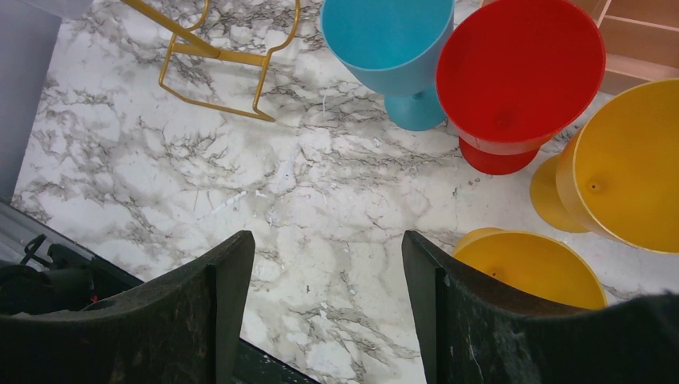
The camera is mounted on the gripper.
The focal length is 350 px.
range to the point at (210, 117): 46.6 cm.
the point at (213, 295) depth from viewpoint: 10.0 cm.
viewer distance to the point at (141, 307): 7.1 cm.
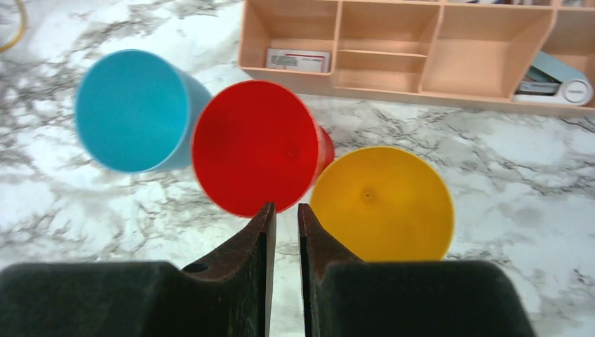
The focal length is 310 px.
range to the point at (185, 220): 37.3 cm.
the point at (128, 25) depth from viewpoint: 37.6 cm.
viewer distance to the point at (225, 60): 35.8 cm.
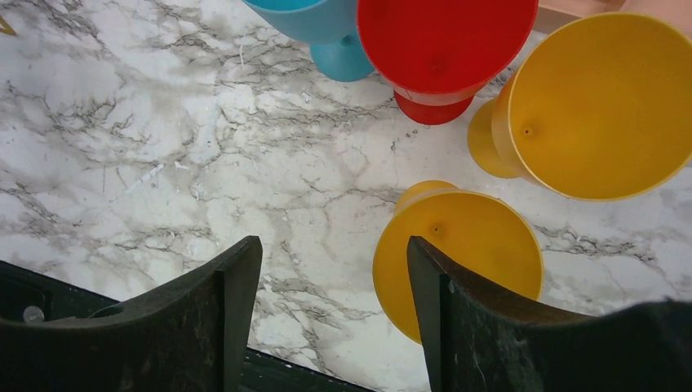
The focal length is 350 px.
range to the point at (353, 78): 33.8 cm.
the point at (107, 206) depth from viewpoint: 40.5 cm.
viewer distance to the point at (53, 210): 42.0 cm.
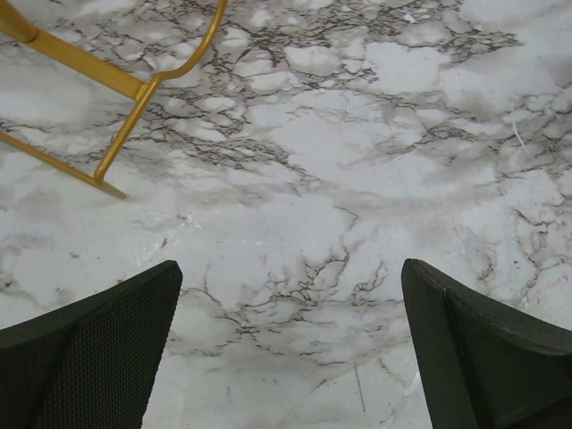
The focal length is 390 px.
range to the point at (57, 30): 27.3 cm.
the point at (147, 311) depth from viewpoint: 12.0 cm.
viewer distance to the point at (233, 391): 24.2 cm.
